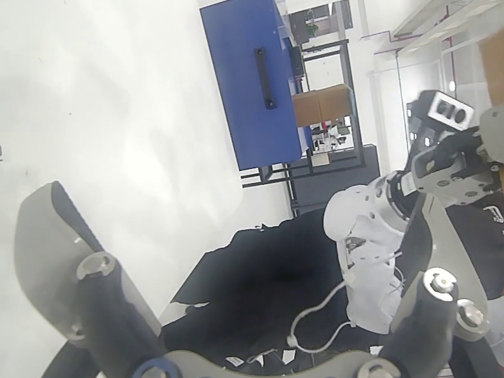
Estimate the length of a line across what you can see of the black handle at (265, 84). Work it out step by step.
Actual span ≈ 13.9 cm
Edges: (258, 47), (271, 108)
Apparent span = √((271 - 258)² + (108 - 47)²) = 62 px
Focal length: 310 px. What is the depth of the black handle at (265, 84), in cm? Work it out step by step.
Distance = focal length × actual span / apparent span = 310 × 13.9 / 62 = 69.5 cm
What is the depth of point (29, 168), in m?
0.217
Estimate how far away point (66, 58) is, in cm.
26.9
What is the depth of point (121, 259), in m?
0.293
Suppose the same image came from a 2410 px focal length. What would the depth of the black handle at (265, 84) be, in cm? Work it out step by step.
Distance = focal length × actual span / apparent span = 2410 × 13.9 / 62 = 540.3 cm
